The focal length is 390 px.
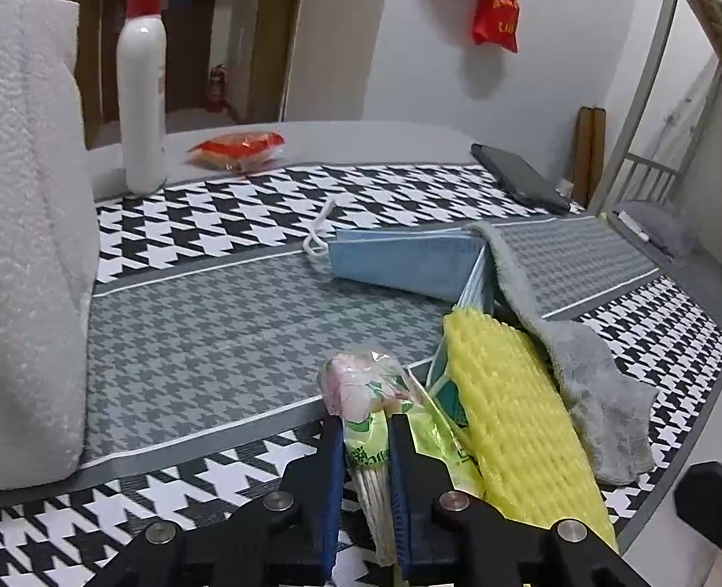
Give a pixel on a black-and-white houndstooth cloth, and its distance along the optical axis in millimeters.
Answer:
(236, 204), 276 millimeters

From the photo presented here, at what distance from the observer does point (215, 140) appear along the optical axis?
325mm

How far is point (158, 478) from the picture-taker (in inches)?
4.61

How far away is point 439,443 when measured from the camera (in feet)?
0.384

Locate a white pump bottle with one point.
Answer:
[142,79]

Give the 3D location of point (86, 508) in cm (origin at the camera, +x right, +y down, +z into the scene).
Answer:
(-10.3, 7.6, 9.9)

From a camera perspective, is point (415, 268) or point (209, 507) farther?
point (415, 268)

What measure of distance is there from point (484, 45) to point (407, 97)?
0.421 metres

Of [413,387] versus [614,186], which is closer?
[413,387]

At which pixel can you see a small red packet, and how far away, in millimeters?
(236, 149), 312 millimeters

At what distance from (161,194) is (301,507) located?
0.922 ft

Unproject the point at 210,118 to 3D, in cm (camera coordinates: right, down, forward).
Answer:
(-130.4, -155.2, 294.8)

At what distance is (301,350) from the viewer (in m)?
0.178

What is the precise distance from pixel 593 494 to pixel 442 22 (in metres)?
1.506

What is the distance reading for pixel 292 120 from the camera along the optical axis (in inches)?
73.64

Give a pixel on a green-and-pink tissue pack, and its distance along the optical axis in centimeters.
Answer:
[371, 424], 11.5 centimeters

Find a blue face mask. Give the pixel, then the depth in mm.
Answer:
(405,264), 205 mm

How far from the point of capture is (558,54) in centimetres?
143.4

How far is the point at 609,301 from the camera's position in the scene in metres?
0.267

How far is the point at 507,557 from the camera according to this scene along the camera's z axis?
0.187ft

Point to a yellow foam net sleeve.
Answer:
(518, 424)

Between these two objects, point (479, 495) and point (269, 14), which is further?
point (269, 14)
